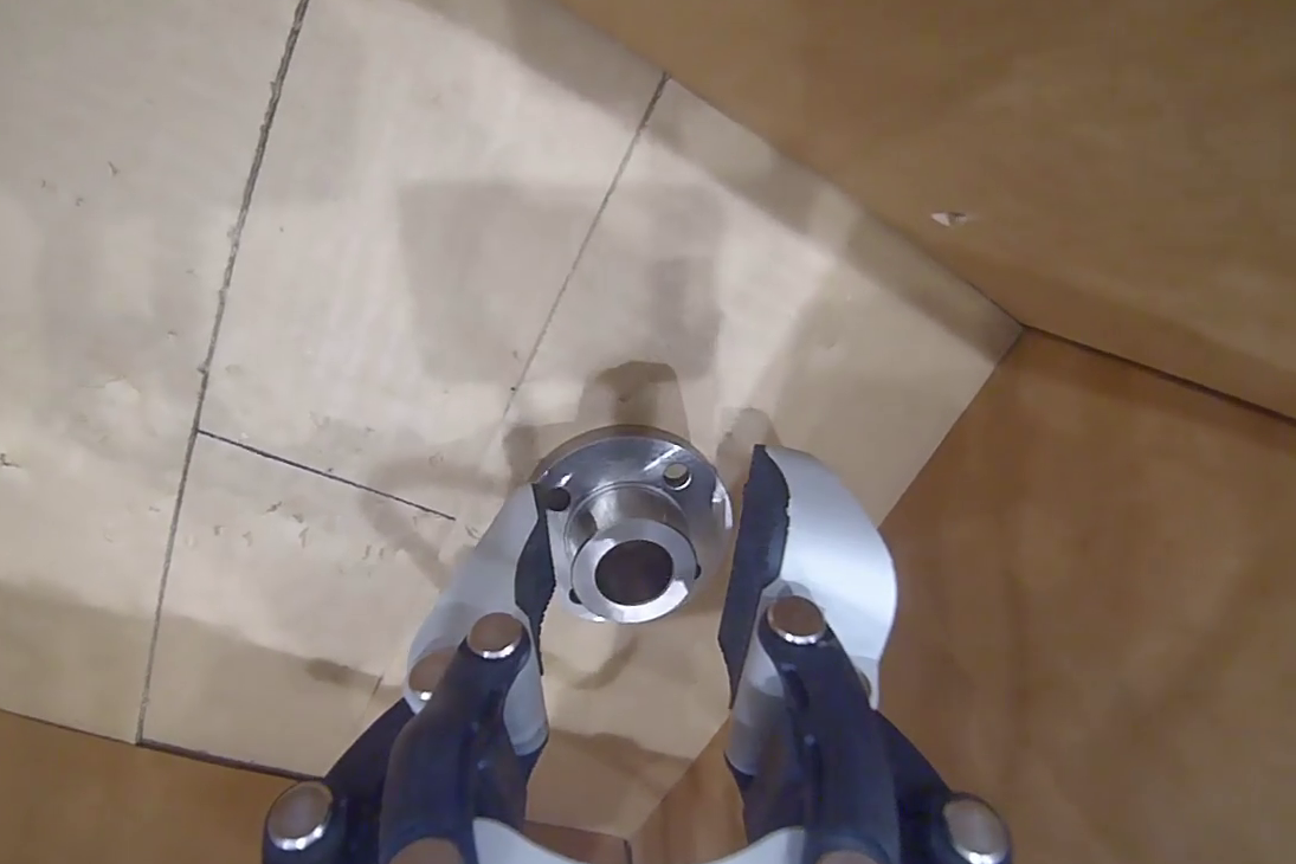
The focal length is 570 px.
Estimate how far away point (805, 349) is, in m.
0.138
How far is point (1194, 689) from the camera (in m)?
0.087
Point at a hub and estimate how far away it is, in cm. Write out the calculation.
Location: (625, 575)
Endpoints: (618, 426), (660, 616)
Apparent size = √((660 - 618)² + (616 - 426)²) = 195 px
Real size ≈ 4.6 cm
Distance = focal length · real size / apparent size = 570 · 4.6 / 195 = 13.4 cm
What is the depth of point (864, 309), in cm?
13.5
